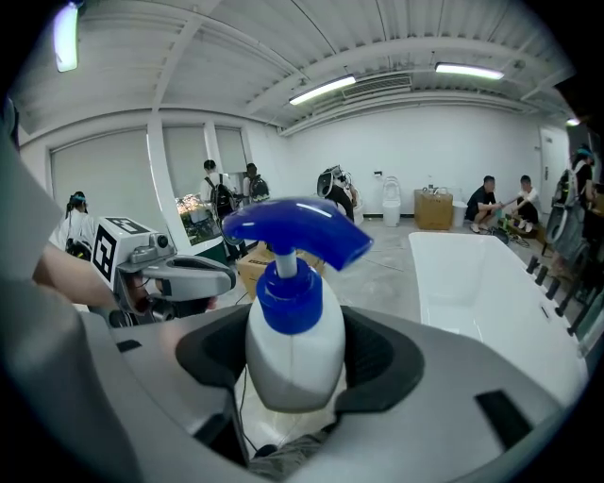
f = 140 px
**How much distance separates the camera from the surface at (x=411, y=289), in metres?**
1.126 m

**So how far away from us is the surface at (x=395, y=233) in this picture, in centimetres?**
230.4 cm

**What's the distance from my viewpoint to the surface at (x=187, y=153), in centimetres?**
187.3 cm

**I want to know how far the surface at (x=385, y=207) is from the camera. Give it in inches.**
100.3 in

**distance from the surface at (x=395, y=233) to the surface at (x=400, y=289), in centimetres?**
147.5 cm

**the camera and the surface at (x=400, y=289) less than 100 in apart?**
yep

